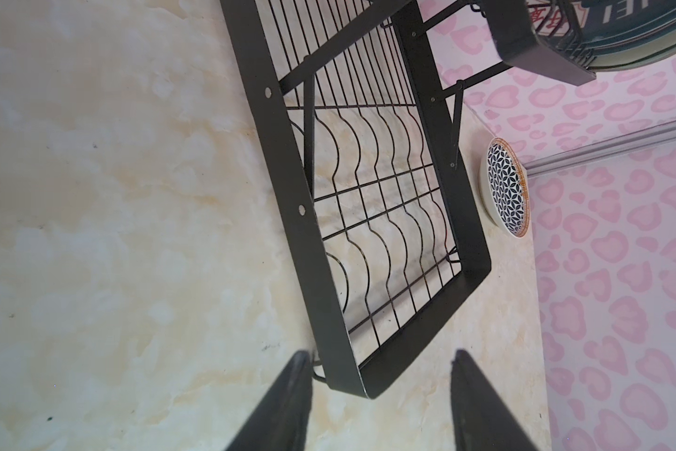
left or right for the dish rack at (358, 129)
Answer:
Left, I think.
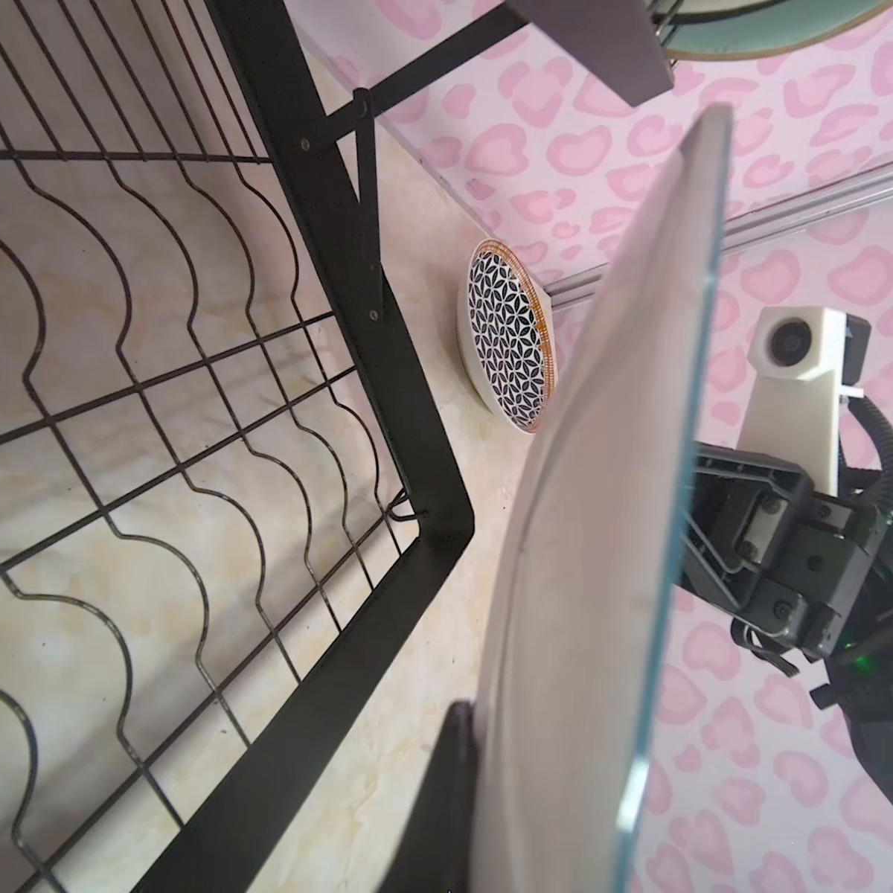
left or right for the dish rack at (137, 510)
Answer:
Left, I think.
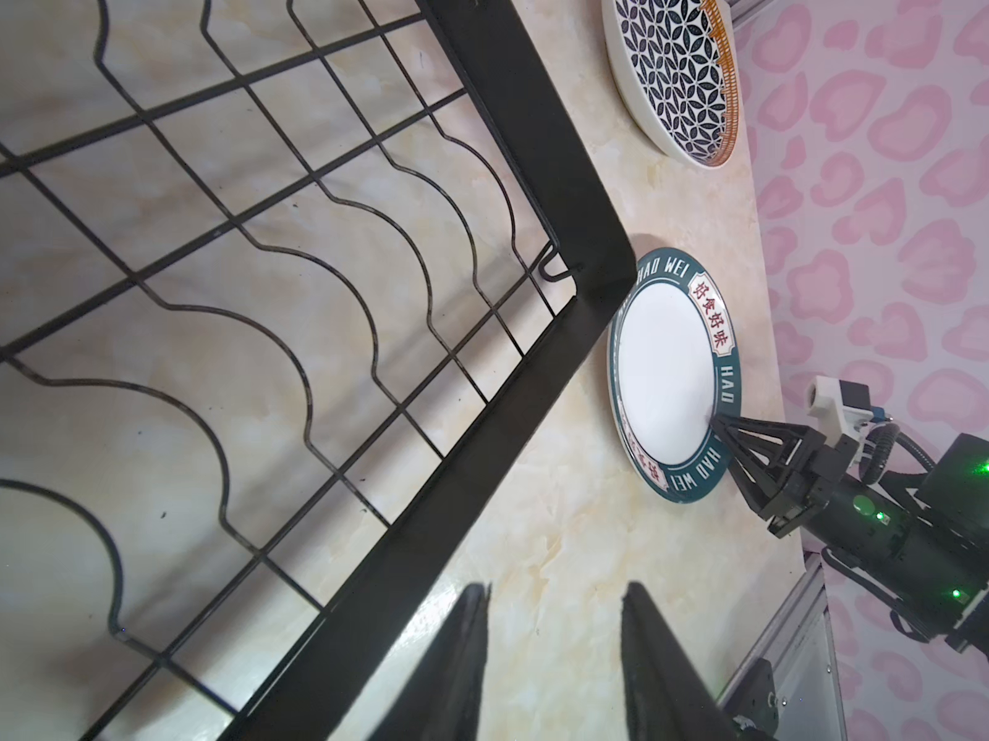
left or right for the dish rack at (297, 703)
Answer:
Left, I think.
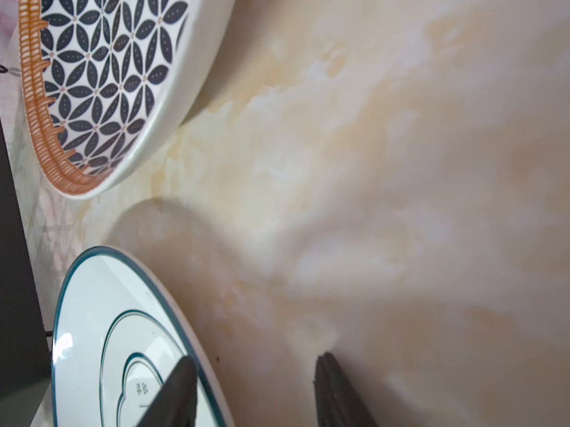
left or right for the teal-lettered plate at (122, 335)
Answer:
Left, I think.
